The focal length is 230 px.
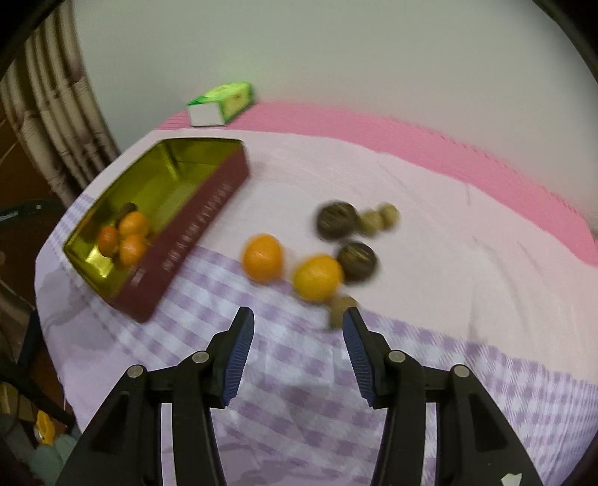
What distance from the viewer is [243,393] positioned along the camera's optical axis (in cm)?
14.6

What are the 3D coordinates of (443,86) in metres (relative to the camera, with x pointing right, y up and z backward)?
(0.265, 0.305, -0.271)

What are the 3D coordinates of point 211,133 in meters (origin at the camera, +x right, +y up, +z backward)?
(-0.169, 0.236, -0.383)

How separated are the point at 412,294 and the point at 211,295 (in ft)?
0.590

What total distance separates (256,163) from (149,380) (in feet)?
0.970

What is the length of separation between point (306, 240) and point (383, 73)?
0.366 meters

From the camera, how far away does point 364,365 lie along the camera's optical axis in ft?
0.258

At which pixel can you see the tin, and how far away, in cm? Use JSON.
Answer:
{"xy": [202, 213], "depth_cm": 21.9}

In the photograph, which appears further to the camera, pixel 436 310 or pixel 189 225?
pixel 189 225

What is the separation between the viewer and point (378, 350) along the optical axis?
80mm

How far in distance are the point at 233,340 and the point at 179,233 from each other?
14.8cm

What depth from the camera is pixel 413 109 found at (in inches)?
13.27

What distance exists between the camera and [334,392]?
0.145m

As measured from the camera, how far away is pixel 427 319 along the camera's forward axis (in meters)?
0.170

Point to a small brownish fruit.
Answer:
[338, 308]

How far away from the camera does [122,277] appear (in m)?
0.207

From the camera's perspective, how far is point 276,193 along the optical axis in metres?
0.264

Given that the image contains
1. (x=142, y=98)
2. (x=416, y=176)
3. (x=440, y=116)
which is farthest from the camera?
(x=142, y=98)

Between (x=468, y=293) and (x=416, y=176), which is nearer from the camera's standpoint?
(x=468, y=293)
